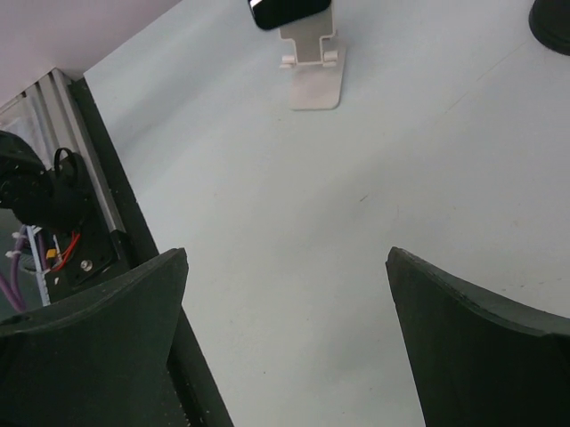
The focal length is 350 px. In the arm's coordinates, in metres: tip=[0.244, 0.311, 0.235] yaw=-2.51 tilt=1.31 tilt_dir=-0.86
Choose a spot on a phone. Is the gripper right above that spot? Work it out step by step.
Phone: at (272, 13)
Where the gripper would land: (348, 316)
Offset right in the picture ≈ -0.030 m
Offset up in the picture ≈ 0.240 m
Picture right, in the arm's axes = (cos(yaw), sin(yaw)) = (cos(-2.51), sin(-2.51)) = (-0.807, -0.590)
Picture up, in the arm's axes = (-sin(yaw), cos(yaw)) = (0.590, -0.807)
Move = offset right * picture right + offset up * picture up = -0.030 * (-0.807, -0.590) + 0.240 * (0.590, -0.807) = (0.166, -0.176) m
Goal = tip + move = (0.244, 0.311) + (0.166, -0.176) = (0.410, 0.135) m
Distance to move = sqrt(0.166^2 + (-0.176)^2) = 0.242 m
Lined up (within 0.02 m)? 0.242 >= 0.02, so no
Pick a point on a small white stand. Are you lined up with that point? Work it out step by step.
Small white stand: at (317, 61)
Where the gripper would land: (348, 316)
Offset right in the picture ≈ -0.010 m
Offset up in the picture ≈ 0.290 m
Picture right, in the arm's axes = (cos(yaw), sin(yaw)) = (cos(-2.51), sin(-2.51)) = (-0.807, -0.590)
Picture up, in the arm's axes = (-sin(yaw), cos(yaw)) = (0.590, -0.807)
Move = offset right * picture right + offset up * picture up = -0.010 * (-0.807, -0.590) + 0.290 * (0.590, -0.807) = (0.179, -0.228) m
Goal = tip + move = (0.244, 0.311) + (0.179, -0.228) = (0.423, 0.083) m
Distance to move = sqrt(0.179^2 + (-0.228)^2) = 0.290 m
Lined up (within 0.02 m)? 0.290 >= 0.02, so no
